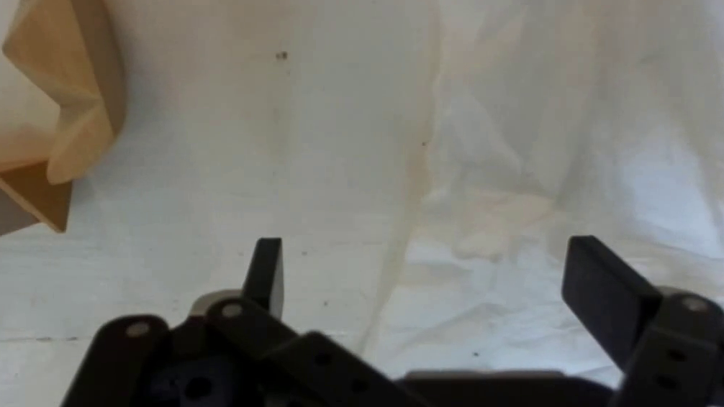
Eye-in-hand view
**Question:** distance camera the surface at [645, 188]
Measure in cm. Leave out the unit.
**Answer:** 18.2

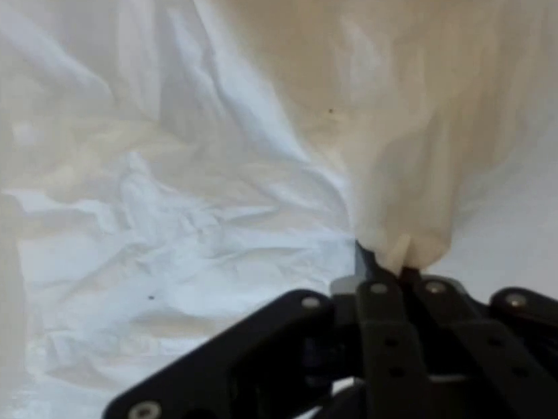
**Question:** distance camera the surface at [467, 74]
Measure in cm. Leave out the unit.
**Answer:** 15.5

